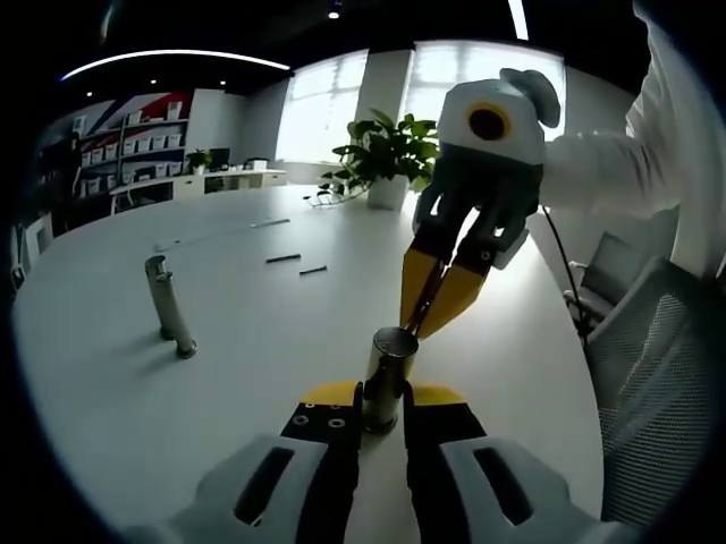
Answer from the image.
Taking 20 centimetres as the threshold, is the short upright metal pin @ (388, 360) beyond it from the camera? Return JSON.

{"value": false}

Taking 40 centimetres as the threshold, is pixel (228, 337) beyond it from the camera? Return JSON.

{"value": false}

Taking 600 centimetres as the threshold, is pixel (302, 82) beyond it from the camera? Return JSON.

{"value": false}

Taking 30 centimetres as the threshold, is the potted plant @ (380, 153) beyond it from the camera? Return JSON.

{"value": true}

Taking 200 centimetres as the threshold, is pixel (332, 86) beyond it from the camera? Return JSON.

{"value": true}

